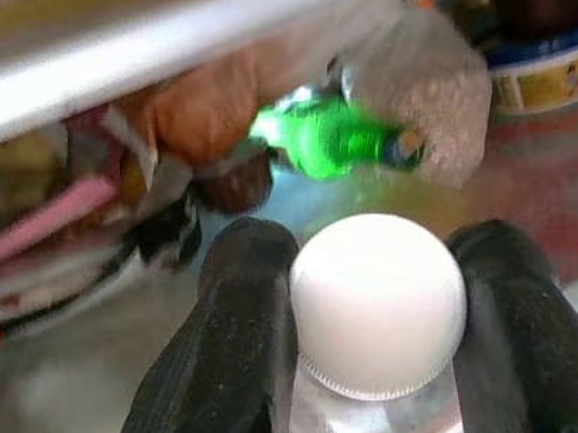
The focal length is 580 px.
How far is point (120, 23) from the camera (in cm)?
11.8
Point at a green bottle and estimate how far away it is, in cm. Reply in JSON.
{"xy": [336, 137], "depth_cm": 43.2}
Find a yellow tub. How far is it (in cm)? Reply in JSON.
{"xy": [551, 71], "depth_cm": 42.0}
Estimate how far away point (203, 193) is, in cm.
42.4
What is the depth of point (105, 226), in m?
0.380
